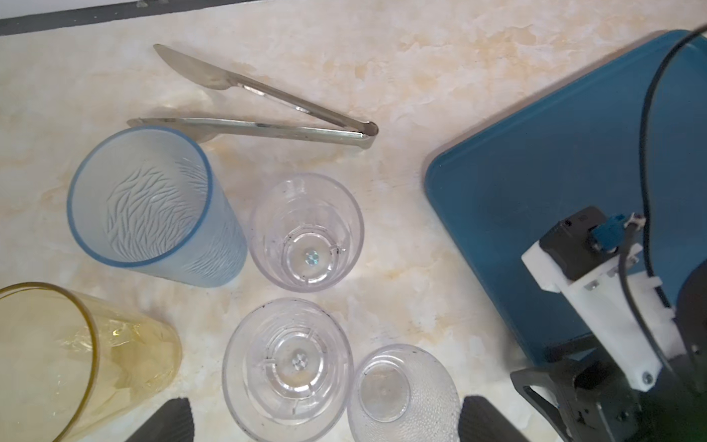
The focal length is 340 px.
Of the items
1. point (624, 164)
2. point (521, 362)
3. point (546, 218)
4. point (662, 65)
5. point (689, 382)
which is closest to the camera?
point (689, 382)

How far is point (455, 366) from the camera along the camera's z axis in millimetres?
301

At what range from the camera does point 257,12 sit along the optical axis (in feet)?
1.322

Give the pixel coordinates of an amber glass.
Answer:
(43, 373)

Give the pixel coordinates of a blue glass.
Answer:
(158, 210)

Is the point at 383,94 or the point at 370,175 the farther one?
the point at 383,94

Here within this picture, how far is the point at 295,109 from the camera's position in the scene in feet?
1.197

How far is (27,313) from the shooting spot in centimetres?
17.3

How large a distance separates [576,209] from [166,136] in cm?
36.8

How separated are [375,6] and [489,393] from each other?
0.410 meters

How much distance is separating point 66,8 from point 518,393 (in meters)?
0.636

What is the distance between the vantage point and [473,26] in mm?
422

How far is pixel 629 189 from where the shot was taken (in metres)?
0.368

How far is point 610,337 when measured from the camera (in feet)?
0.650

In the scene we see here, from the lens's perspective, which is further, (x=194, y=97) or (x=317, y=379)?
(x=194, y=97)

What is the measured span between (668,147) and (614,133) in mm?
56

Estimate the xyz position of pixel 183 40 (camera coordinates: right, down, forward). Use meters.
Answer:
(-0.201, -0.197, 0.381)

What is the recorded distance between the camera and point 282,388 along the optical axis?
282 millimetres

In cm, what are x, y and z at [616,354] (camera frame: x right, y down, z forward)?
(14.2, 6.9, 19.9)
